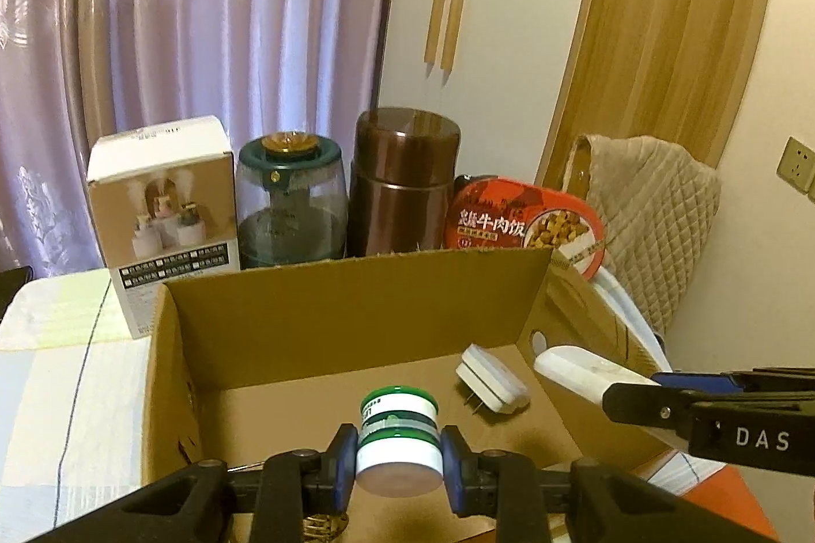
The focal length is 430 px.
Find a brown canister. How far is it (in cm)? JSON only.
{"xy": [404, 162], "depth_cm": 38.8}
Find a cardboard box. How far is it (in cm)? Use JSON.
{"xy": [160, 183], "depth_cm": 30.0}
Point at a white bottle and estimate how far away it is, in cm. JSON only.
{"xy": [147, 243], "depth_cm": 32.8}
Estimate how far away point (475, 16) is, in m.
0.623
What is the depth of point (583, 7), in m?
0.406
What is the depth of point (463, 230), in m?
0.500
